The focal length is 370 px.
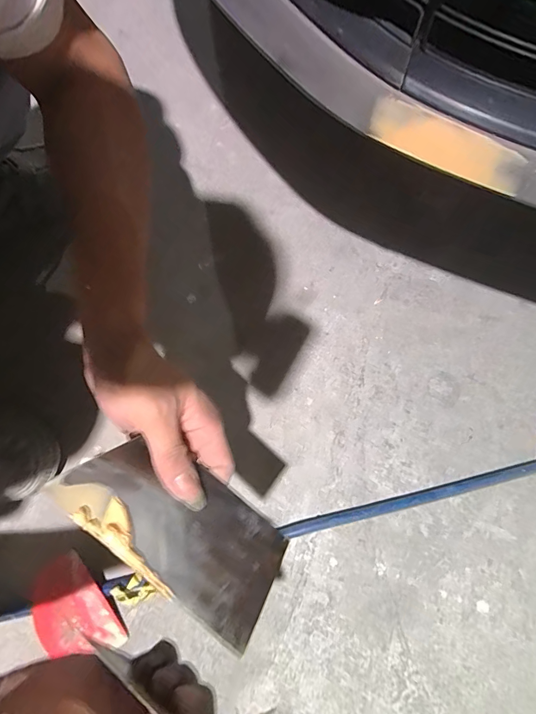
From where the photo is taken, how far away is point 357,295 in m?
0.50

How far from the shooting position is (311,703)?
1.261 feet

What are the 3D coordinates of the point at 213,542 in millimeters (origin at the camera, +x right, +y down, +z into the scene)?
(-34, 118, 234)

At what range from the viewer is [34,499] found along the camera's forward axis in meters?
0.42

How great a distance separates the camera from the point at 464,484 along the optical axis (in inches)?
17.29

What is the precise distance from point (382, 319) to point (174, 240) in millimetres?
301

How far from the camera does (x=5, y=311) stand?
1.559 feet

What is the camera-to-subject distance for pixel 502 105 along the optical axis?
0.24m

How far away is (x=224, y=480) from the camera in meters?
0.26

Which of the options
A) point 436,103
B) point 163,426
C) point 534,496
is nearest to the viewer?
point 163,426

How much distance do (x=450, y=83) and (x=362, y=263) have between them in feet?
0.89

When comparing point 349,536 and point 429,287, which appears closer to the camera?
point 349,536

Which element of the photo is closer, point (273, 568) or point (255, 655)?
point (273, 568)

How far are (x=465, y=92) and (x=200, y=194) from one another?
14.78 inches

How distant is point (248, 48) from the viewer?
60.3cm

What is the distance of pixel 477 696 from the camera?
39.0 cm

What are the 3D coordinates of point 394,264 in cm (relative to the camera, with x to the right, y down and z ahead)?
(17.4, -12.7, 50.7)

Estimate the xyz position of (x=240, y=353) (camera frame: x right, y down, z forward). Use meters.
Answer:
(-0.036, -0.004, 0.478)

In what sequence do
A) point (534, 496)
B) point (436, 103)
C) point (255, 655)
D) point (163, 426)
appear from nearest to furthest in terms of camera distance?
point (163, 426) < point (436, 103) < point (255, 655) < point (534, 496)

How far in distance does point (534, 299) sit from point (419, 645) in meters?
0.45

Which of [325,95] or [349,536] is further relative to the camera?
[349,536]

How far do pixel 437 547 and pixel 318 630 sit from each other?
161 millimetres

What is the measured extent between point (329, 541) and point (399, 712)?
0.17 metres
